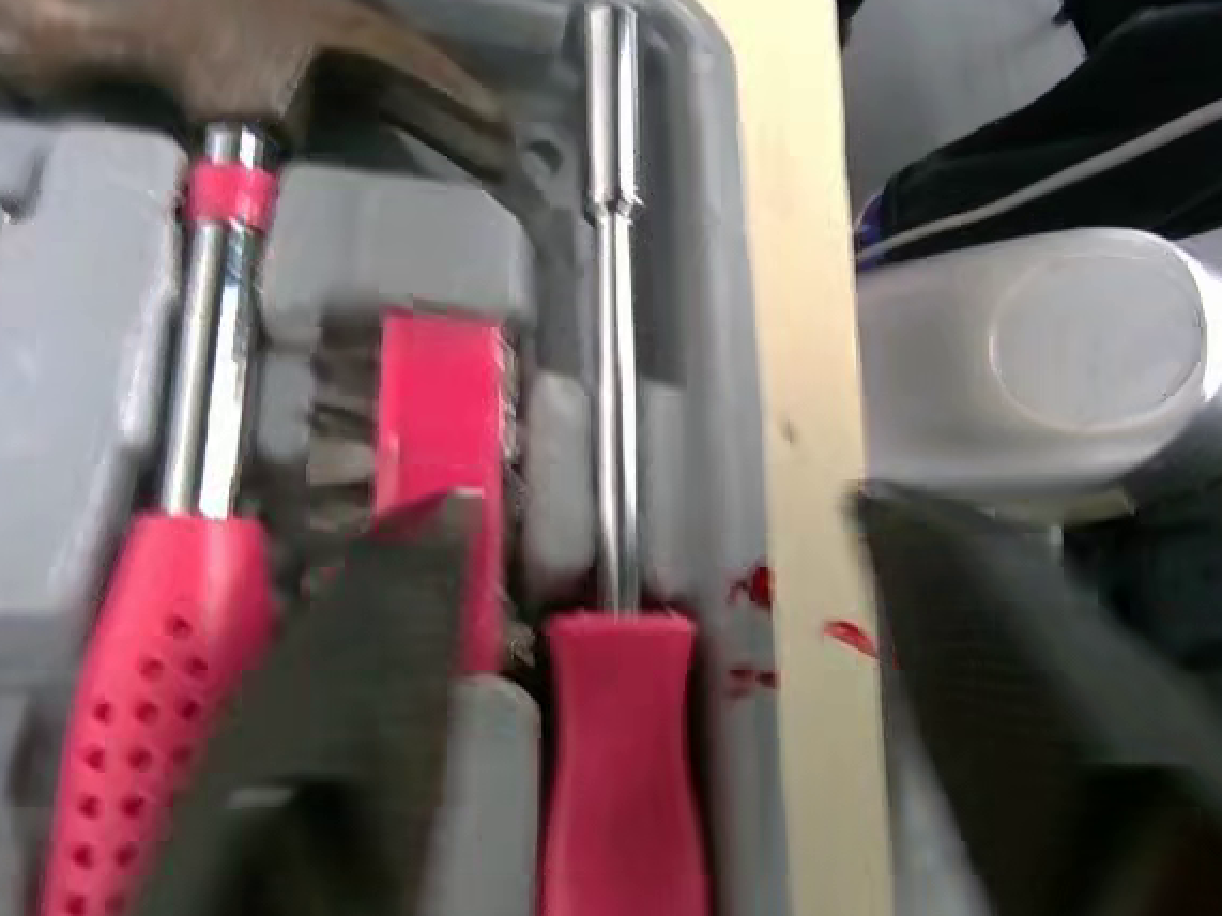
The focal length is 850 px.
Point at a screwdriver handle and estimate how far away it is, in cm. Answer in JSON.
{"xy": [623, 867], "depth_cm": 9.9}
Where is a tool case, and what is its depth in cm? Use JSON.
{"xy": [58, 200], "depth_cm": 10.6}
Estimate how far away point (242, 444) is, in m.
0.105
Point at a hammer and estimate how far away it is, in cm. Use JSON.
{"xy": [234, 39], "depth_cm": 11.4}
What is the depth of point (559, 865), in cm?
9.7
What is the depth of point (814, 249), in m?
0.145
